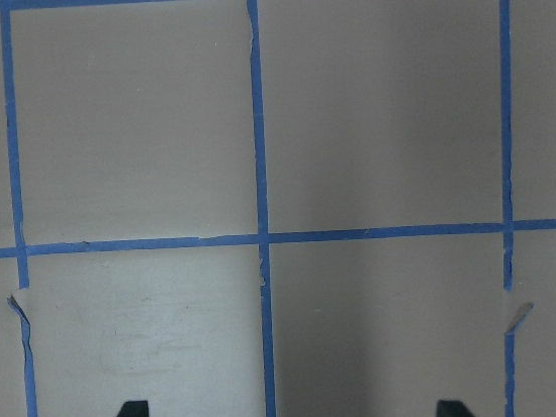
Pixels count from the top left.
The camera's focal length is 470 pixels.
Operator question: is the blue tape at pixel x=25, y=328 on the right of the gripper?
No
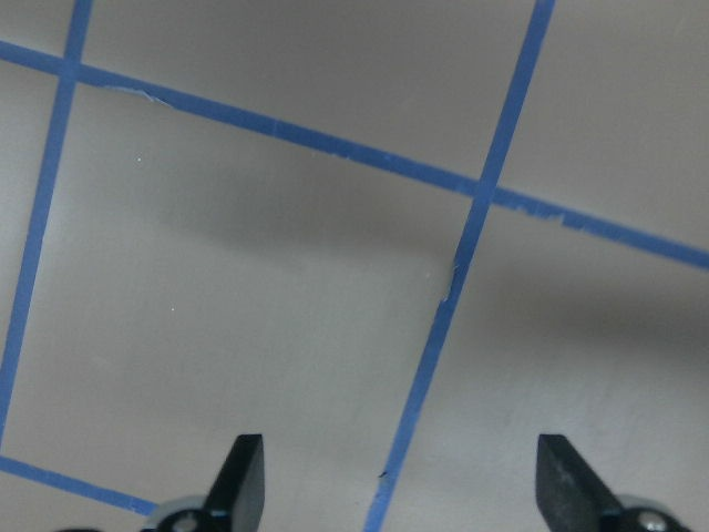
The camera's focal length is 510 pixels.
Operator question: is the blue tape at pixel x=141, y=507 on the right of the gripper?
No
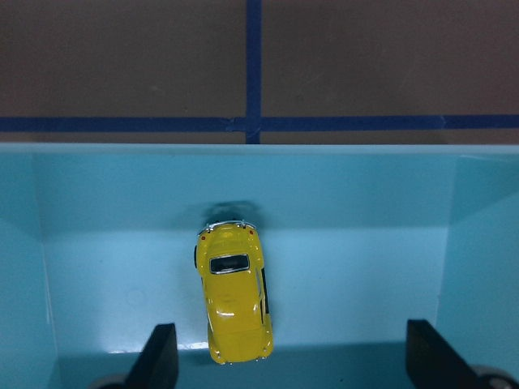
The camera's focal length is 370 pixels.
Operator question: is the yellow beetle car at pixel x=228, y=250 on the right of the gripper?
No
